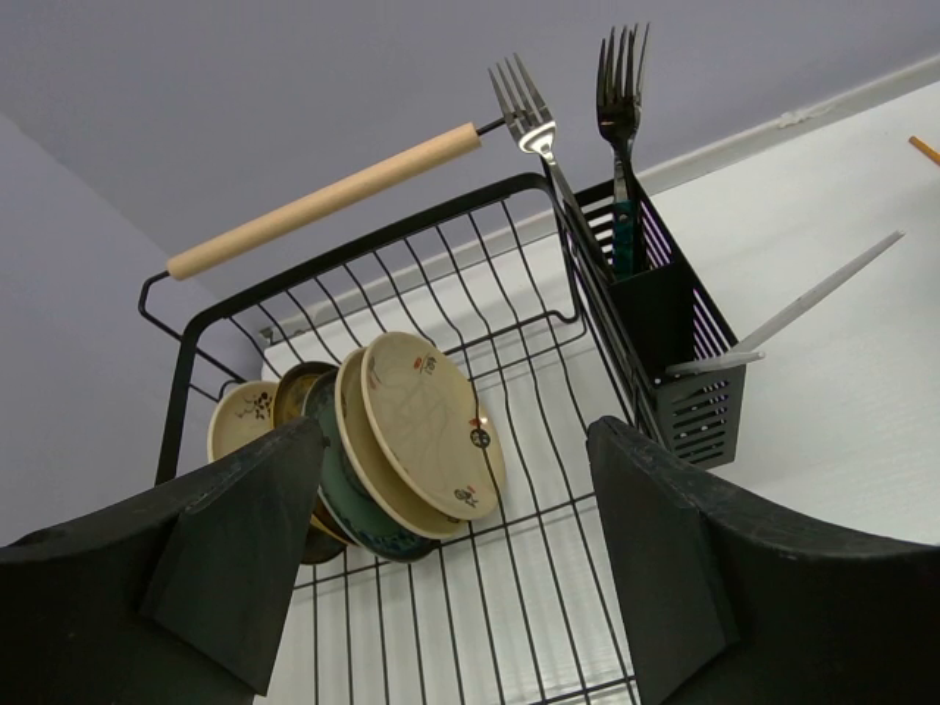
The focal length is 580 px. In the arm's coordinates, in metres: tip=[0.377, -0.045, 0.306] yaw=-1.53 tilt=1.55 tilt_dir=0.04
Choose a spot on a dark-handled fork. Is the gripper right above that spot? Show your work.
Dark-handled fork: pixel (619, 87)
Where the gripper would land: (630, 644)
Error right in the image ≈ 0.072 m
Error up in the image ≈ 0.249 m
Image right, in the arm's axes = (cos(yaw), sin(yaw)) = (cos(-1.53), sin(-1.53)) = (0.041, -0.999)
Image up, in the arm's axes = (-sin(yaw), cos(yaw)) = (0.999, 0.041)
Move = error right × image right + error up × image up = 0.072 × (0.041, -0.999) + 0.249 × (0.999, 0.041) = (0.252, -0.062) m
Target = tip + move = (0.377, -0.045) + (0.252, -0.062) = (0.629, -0.107) m
Distance to move = √(0.252² + (-0.062)²) = 0.260 m
Lined up (within 0.02 m)? 0.260 ≥ 0.02, so no
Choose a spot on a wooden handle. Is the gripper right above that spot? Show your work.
Wooden handle: pixel (461, 140)
Where the gripper would land: (630, 644)
Error right in the image ≈ -0.031 m
Error up in the image ≈ 0.275 m
Image right, in the arm's axes = (cos(yaw), sin(yaw)) = (cos(-1.53), sin(-1.53)) = (0.041, -0.999)
Image up, in the arm's axes = (-sin(yaw), cos(yaw)) = (0.999, 0.041)
Move = error right × image right + error up × image up = -0.031 × (0.041, -0.999) + 0.275 × (0.999, 0.041) = (0.273, 0.042) m
Target = tip + move = (0.377, -0.045) + (0.273, 0.042) = (0.650, -0.003) m
Distance to move = √(0.273² + 0.042²) = 0.276 m
Lined up (within 0.02 m)? 0.276 ≥ 0.02, so no
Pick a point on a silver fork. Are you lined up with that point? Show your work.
Silver fork: pixel (526, 116)
Where the gripper would land: (630, 644)
Error right in the image ≈ 0.017 m (measured in the arm's xy plane; from this camera angle, the point appears left of the landing spot)
Error up in the image ≈ 0.252 m
Image right, in the arm's axes = (cos(yaw), sin(yaw)) = (cos(-1.53), sin(-1.53)) = (0.041, -0.999)
Image up, in the arm's axes = (-sin(yaw), cos(yaw)) = (0.999, 0.041)
Move = error right × image right + error up × image up = 0.017 × (0.041, -0.999) + 0.252 × (0.999, 0.041) = (0.252, -0.007) m
Target = tip + move = (0.377, -0.045) + (0.252, -0.007) = (0.629, -0.052) m
Distance to move = √(0.252² + (-0.007)²) = 0.252 m
Lined up (within 0.02 m)? 0.252 ≥ 0.02, so no
